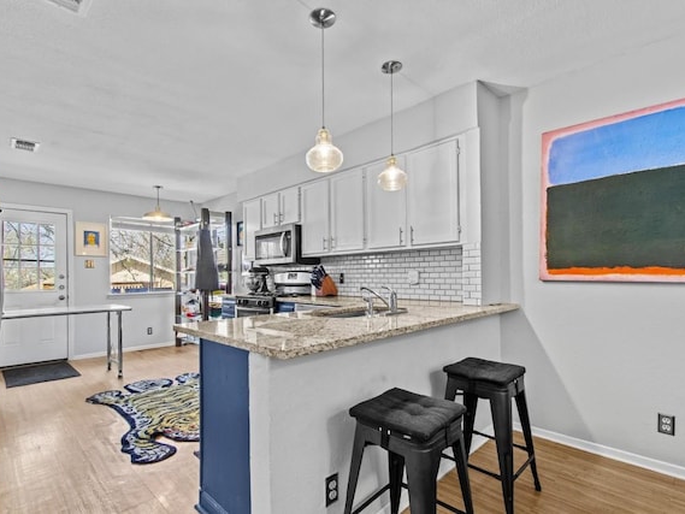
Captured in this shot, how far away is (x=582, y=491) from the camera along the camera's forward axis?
7.24 ft

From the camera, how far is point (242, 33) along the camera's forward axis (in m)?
2.23

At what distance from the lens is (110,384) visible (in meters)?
4.27

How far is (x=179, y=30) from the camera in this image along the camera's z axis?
2.19m

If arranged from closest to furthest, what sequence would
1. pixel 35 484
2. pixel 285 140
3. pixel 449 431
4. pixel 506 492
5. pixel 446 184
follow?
1. pixel 449 431
2. pixel 506 492
3. pixel 35 484
4. pixel 446 184
5. pixel 285 140

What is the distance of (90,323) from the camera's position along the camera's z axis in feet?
18.8

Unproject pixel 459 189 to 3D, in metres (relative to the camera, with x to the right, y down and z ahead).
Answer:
(0.88, -0.51, 2.99)

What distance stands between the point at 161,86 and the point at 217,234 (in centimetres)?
397

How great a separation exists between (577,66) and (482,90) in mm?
606

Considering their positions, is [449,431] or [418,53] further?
[418,53]

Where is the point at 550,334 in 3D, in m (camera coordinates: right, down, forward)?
(1.50, 0.56, 2.87)

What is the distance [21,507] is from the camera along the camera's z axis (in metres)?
2.04

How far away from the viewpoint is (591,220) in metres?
2.66

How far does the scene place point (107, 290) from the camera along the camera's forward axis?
5956mm

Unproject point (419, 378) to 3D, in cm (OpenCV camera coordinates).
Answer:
(42, 67, 218)

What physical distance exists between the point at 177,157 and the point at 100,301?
2.95 metres

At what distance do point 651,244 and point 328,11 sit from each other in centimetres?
232

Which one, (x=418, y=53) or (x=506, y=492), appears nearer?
(x=506, y=492)

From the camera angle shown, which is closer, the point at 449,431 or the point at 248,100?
the point at 449,431

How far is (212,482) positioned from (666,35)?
3.55m

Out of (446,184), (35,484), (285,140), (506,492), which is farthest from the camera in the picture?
(285,140)

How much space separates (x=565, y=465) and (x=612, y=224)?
5.10 ft

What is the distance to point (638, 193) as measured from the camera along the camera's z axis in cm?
247
